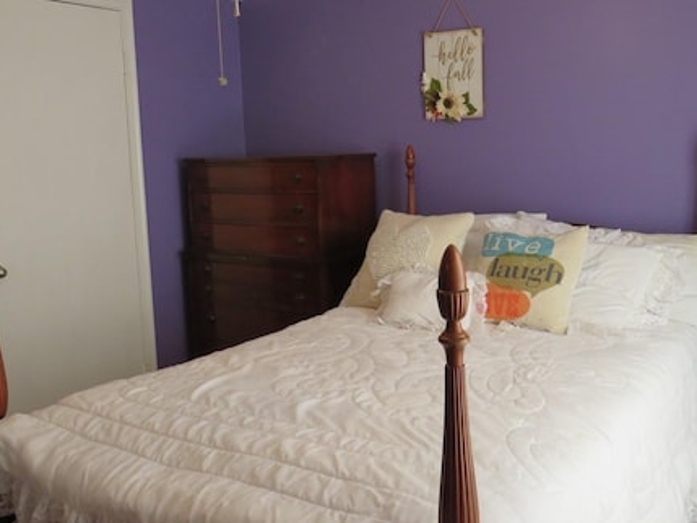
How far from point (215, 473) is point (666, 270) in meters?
1.70

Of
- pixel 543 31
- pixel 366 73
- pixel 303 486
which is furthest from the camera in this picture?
pixel 366 73

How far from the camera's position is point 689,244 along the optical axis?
256cm

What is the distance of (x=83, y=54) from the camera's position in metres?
3.43

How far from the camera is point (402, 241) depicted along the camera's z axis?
9.67ft

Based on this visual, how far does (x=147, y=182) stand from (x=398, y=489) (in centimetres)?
271

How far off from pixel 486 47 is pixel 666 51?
789 mm

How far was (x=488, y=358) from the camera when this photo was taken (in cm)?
221

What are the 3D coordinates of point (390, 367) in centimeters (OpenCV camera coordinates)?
(13, 31, 218)

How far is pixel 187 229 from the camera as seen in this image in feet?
13.0

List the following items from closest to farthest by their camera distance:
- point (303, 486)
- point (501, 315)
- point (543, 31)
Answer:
point (303, 486), point (501, 315), point (543, 31)

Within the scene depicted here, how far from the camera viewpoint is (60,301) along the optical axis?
11.3ft

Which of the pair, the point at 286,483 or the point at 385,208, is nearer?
the point at 286,483

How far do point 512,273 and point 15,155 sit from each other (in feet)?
7.02

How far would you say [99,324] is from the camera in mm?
3613

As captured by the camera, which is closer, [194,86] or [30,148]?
[30,148]

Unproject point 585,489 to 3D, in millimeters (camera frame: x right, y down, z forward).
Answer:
(486, 467, 1496)

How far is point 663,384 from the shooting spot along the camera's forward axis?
6.59 feet

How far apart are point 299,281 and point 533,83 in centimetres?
138

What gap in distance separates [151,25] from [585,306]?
255 cm

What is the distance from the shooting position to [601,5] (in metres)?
2.91

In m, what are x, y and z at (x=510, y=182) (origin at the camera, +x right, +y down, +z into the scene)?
(0.73, -0.35, 3.27)

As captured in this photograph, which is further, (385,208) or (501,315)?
(385,208)
